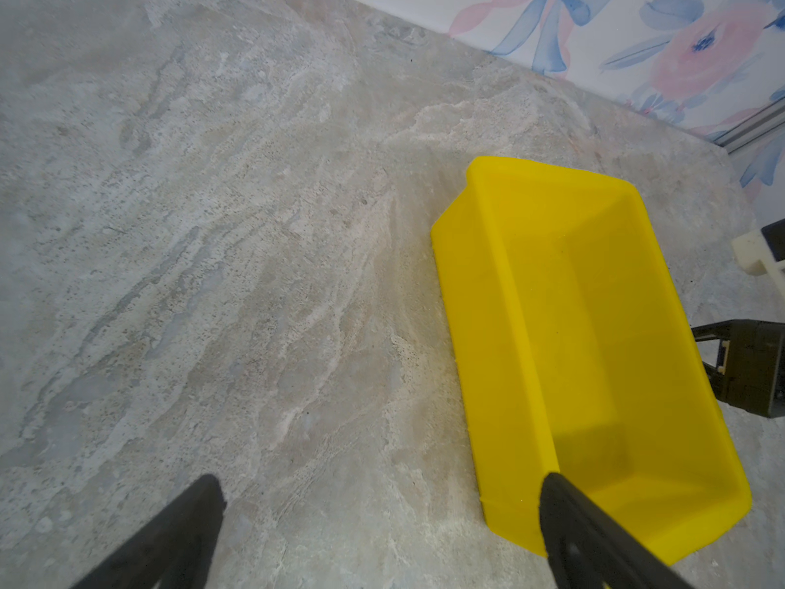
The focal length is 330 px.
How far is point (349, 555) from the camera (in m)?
0.19
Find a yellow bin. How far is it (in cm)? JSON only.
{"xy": [489, 315], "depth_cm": 20.5}
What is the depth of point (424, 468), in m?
0.22
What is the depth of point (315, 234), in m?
0.24
